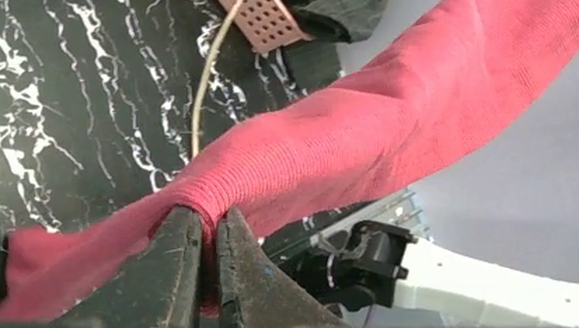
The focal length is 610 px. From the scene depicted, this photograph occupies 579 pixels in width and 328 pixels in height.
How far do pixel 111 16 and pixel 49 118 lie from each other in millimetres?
150

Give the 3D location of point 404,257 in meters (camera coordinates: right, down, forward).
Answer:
(0.119, 0.098, 0.663)

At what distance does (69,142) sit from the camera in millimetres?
578

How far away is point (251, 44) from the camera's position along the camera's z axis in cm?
80.2

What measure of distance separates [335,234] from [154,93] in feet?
0.968

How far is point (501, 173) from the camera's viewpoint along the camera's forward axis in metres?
0.888

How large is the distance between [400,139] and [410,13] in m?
0.724

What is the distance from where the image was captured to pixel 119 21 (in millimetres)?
657

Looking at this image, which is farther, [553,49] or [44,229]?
[44,229]

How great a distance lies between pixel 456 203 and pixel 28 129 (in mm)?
640

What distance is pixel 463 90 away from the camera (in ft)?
0.858

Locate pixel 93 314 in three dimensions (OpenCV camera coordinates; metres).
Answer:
(-0.026, 0.020, 0.078)

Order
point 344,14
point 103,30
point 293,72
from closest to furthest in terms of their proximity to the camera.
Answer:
point 103,30 < point 344,14 < point 293,72

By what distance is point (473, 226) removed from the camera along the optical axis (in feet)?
3.079

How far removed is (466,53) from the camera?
0.884ft

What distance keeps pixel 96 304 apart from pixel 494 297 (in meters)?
0.602

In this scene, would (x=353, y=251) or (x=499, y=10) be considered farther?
(x=353, y=251)

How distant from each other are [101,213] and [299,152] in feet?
1.503

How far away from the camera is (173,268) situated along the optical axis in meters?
0.098

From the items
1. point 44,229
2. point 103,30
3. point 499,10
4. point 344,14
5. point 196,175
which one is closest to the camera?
point 196,175

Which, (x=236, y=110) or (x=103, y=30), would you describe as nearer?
(x=103, y=30)

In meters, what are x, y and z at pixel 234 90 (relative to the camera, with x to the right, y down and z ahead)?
(-0.070, -0.093, 0.762)

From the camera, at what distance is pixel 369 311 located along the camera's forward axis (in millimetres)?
733
